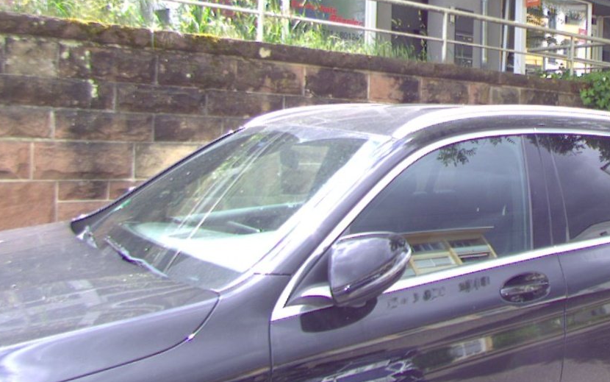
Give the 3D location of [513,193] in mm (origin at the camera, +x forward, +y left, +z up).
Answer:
(2568, -753, -10)

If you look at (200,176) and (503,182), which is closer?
(503,182)

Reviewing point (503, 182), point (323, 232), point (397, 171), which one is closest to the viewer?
point (397, 171)

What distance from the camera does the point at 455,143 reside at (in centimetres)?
226

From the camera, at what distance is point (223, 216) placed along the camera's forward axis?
3.37 metres

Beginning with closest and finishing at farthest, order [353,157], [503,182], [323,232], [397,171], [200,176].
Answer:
[397,171]
[353,157]
[503,182]
[200,176]
[323,232]

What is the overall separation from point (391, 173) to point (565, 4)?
10.9m

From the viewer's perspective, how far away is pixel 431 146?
91.8 inches

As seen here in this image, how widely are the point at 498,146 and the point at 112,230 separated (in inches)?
55.6

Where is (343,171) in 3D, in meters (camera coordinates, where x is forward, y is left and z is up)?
(2.28, -0.12, 0.06)

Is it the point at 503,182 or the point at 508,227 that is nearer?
the point at 503,182

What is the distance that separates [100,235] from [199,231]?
0.54 meters

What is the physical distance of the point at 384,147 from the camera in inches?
89.3

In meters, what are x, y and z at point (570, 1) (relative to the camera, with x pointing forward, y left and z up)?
(12.76, -4.90, 3.39)

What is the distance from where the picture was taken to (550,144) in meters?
2.47

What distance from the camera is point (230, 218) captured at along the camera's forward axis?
3.34 m

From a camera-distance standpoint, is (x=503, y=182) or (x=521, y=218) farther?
(x=521, y=218)

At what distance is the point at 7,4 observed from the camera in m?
4.28

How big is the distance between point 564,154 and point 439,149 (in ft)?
2.21

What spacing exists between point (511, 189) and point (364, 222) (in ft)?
3.72

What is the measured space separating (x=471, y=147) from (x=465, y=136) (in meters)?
0.21

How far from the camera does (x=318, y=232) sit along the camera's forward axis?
3.74 metres

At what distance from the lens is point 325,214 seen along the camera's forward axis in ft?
11.8
